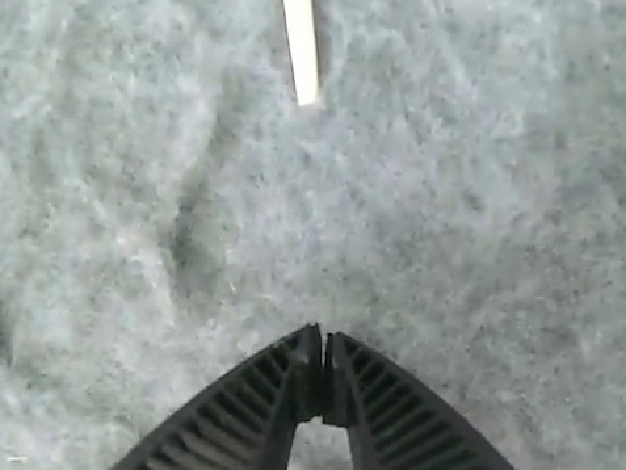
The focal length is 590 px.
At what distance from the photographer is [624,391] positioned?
11.8 cm

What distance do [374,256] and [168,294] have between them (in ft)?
0.151

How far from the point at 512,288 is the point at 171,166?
77 millimetres

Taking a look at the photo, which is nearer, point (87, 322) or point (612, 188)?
point (612, 188)

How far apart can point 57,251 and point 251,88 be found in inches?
2.21

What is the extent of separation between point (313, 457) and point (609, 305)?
0.233 ft

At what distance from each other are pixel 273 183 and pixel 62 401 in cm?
6.9

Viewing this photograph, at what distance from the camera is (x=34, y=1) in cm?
13.5

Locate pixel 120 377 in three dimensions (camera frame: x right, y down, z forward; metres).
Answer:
(-0.043, 0.032, 0.136)

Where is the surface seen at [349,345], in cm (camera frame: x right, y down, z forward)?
(0.7, 2.2, 11.9)

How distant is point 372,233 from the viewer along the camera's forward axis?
12.5cm

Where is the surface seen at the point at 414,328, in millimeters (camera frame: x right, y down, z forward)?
(22, 20, 124)

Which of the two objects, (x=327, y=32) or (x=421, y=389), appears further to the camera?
(x=327, y=32)

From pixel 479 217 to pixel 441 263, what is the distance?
12 mm

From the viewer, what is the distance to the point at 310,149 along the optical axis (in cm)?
12.6

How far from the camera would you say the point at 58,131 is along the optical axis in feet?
0.445

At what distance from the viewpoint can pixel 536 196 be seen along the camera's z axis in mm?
119

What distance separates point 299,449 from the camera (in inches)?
5.10

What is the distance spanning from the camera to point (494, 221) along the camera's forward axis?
0.120m

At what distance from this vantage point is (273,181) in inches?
5.03

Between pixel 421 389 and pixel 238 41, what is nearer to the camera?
pixel 421 389
